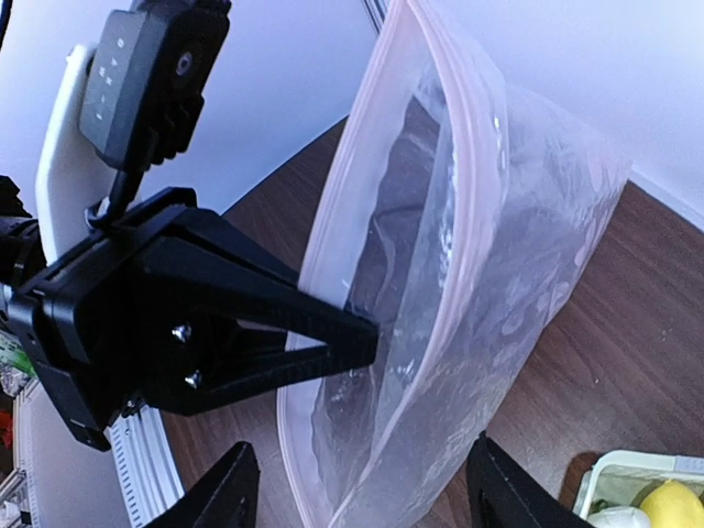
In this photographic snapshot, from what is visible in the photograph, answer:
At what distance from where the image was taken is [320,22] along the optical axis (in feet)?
2.007

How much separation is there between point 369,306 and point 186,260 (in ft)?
0.200

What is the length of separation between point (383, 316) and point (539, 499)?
78 millimetres

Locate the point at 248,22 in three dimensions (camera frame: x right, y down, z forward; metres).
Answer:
(-0.191, -0.417, 0.540)

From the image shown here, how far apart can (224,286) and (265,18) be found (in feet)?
2.097

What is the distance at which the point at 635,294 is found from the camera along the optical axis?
1.052 ft

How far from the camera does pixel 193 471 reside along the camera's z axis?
1.312ft

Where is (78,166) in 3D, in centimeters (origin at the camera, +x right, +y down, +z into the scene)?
(-8.5, -2.9, 8.9)

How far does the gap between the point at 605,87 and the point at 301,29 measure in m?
0.526

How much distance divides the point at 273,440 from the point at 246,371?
0.320 meters

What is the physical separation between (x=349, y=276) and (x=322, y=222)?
0.021 m

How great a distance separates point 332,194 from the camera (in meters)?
0.104

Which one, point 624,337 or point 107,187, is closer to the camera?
point 107,187

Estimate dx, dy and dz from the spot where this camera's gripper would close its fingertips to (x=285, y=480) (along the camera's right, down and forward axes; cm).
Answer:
(-8.1, 18.5, 26.5)

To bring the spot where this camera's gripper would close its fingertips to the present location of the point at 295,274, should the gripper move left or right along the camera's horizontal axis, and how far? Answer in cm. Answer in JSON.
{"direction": "left", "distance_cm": 2.2}

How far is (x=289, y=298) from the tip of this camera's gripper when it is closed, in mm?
52

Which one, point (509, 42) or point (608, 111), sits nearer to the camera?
point (608, 111)

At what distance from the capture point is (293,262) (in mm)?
529

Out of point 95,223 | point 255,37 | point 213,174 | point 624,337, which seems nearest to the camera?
point 95,223

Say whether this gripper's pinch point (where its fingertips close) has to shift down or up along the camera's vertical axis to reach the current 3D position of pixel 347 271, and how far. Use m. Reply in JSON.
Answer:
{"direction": "up", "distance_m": 0.052}

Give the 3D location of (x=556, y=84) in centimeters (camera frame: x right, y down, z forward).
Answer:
(27.5, -24.5, 42.6)

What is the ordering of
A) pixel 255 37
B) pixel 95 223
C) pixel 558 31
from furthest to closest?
pixel 255 37
pixel 558 31
pixel 95 223

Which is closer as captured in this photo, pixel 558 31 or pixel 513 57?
pixel 558 31

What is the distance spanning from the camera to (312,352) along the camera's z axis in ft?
0.402

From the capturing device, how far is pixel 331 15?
61.3 cm

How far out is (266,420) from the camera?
0.407 metres

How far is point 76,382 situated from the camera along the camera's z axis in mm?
83
